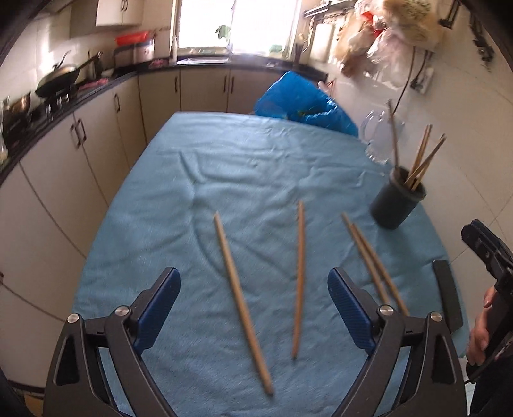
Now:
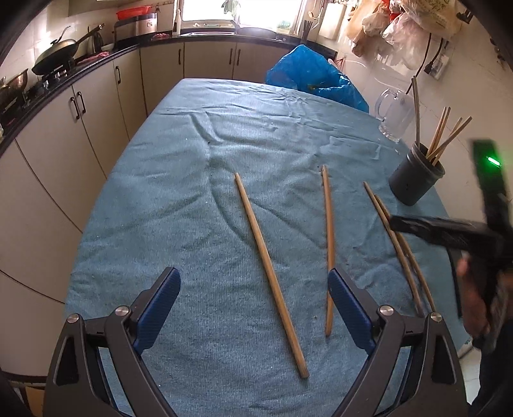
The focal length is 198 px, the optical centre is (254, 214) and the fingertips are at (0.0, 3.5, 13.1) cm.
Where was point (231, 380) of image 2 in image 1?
[205, 391]
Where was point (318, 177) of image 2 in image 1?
[295, 211]
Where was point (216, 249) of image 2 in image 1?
[196, 281]
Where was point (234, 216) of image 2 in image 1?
[212, 252]
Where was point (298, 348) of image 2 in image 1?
[265, 368]
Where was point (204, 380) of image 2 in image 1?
[183, 389]
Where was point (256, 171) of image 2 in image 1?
[234, 209]
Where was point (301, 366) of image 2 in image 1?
[268, 384]
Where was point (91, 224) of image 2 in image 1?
[92, 254]
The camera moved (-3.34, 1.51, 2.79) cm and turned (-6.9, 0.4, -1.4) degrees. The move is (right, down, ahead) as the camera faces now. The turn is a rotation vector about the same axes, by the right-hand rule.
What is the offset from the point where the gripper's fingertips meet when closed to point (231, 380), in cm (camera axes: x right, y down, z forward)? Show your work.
In image 1: (205, 391)
Lens distortion: too large to triangulate
Depth by eye ≈ 12.0 cm
Right of the camera ≈ -1.9 cm
Down from the camera ≈ 13.8 cm
From the fingertips = (right, down, depth) − fingertips = (-1.9, 13.8, 12.0) − (0.0, 3.5, 13.1) = (-1.9, 10.3, -1.1) cm
Would closing now pinch that exact spot? no
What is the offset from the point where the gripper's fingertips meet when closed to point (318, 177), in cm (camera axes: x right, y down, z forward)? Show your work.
In image 1: (295, 211)
Lens distortion: too large to triangulate
Depth by eye ≈ 27.9 cm
Right of the camera ≈ 9.5 cm
Down from the camera ≈ -5.5 cm
From the fingertips = (right, down, depth) − fingertips = (9.5, -5.5, 27.9) − (0.0, 3.5, 13.1) = (9.5, -9.0, 14.8) cm
Would closing now pinch that exact spot? no
